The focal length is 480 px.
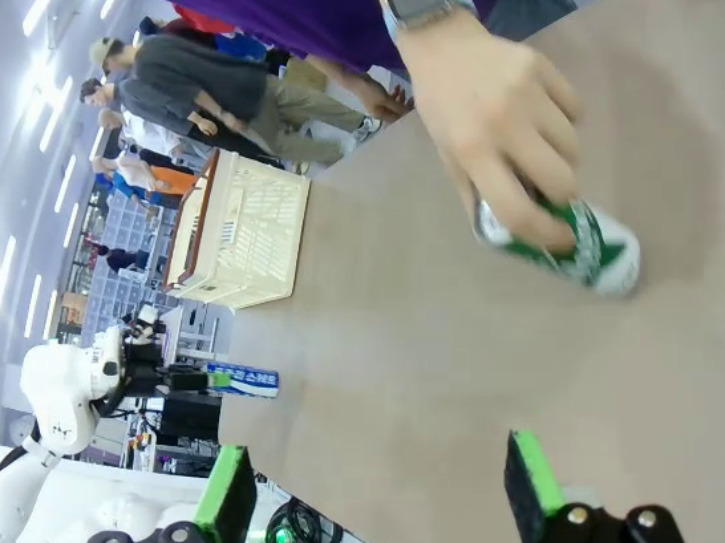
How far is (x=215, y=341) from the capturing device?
14.260ft

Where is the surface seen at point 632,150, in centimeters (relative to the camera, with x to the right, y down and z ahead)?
(23.3, -10.6, 35.9)

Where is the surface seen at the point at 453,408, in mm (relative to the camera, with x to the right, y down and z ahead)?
(96, 142, 478)

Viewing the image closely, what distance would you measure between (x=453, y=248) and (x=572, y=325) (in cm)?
19.2

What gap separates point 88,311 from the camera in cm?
487.2

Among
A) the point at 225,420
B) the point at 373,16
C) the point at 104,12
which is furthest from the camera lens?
the point at 104,12

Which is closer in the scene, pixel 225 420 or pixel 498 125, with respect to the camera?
pixel 498 125

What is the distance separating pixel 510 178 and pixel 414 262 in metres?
0.333

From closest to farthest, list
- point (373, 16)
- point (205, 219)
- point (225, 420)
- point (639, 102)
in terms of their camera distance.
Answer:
point (639, 102) → point (373, 16) → point (205, 219) → point (225, 420)

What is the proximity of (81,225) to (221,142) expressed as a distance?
2.906 m

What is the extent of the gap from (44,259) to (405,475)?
18.822 ft

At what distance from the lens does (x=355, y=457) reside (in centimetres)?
60.6

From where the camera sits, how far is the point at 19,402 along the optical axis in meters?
4.955

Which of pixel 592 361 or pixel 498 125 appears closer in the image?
pixel 498 125

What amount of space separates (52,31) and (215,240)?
4391 millimetres

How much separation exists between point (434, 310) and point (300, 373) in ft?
1.148

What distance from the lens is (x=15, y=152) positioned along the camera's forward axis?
3.672 meters

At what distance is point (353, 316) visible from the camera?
2.293 ft

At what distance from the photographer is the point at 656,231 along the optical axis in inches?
12.90

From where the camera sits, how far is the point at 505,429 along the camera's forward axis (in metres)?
0.412

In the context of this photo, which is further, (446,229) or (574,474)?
(446,229)

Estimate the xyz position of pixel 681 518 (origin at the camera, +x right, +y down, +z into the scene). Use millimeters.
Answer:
(225, 167, 247)

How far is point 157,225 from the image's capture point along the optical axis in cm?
539.6
